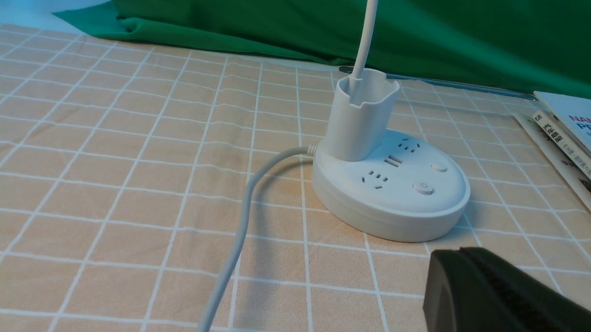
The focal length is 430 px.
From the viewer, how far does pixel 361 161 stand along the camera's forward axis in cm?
37.0

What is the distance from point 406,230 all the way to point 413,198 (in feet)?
0.085

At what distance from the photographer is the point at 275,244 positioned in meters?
0.319

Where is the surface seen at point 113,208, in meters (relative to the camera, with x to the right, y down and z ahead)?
(-0.135, 0.031, 0.323)

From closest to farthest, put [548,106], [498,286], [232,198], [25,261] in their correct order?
[498,286] < [25,261] < [232,198] < [548,106]

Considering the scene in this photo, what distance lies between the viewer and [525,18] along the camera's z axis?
0.611 metres

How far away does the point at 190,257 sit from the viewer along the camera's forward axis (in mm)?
296

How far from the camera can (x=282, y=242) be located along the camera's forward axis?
0.322 m

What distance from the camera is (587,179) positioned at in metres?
0.461

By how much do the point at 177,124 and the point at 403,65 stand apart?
0.353 m

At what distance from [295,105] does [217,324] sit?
0.305 m

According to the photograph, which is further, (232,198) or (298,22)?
(298,22)

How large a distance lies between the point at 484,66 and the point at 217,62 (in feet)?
1.244

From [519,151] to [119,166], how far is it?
1.402 feet

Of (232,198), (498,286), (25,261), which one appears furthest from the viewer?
(232,198)

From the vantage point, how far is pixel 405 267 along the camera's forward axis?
1.056 ft

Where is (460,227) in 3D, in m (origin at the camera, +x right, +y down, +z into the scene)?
(0.140, 0.052, 0.369)

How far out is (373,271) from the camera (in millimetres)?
313

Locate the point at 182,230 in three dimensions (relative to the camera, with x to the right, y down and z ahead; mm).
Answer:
(-82, 47, 315)

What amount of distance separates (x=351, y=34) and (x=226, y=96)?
0.735 ft

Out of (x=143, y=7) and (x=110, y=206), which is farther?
(x=143, y=7)

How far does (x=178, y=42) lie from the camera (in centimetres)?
59.4

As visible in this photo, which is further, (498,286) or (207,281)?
(207,281)
